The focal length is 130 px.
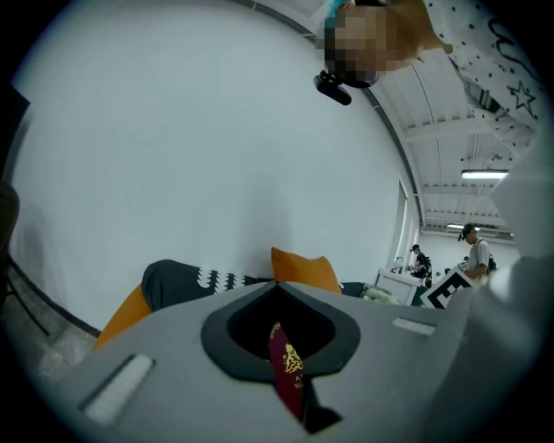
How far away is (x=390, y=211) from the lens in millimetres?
1258

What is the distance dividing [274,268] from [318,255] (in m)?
0.335

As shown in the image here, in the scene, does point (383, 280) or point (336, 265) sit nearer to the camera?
point (336, 265)

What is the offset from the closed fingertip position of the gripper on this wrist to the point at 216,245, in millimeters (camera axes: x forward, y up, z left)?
(352, -41, 230)

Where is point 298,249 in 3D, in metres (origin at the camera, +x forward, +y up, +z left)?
(0.639, -0.147, -0.111)

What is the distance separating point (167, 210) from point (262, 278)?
46.2cm

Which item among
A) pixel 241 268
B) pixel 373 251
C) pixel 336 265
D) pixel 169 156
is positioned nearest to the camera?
pixel 169 156

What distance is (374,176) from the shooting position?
3.284 ft

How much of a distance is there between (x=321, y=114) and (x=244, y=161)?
0.622 m

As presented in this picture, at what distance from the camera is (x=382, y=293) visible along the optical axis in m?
0.650

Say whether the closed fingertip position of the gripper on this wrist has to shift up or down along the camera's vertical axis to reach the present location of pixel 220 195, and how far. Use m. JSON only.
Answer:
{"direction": "up", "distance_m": 0.147}

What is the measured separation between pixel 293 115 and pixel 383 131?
147.8 cm

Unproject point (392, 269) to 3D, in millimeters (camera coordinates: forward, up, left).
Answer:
(1146, -564, -1330)

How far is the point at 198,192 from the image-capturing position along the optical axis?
42.0 centimetres

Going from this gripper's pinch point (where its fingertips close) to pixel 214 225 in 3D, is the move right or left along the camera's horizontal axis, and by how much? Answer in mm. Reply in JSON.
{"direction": "left", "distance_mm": 235}

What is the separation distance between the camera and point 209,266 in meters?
0.450

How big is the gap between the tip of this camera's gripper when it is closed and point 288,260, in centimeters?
37.8

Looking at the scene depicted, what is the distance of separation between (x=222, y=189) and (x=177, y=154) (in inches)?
8.35

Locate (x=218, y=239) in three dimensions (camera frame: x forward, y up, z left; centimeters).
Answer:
(46.5, -7.1, 21.5)

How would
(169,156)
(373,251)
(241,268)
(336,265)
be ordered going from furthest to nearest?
1. (373,251)
2. (336,265)
3. (241,268)
4. (169,156)

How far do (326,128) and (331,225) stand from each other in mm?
608

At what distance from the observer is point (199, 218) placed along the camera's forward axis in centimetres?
42.9

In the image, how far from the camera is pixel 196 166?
409 millimetres

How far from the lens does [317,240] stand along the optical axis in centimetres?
69.6

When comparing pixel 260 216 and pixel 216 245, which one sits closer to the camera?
pixel 216 245

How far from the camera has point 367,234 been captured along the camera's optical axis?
0.981m
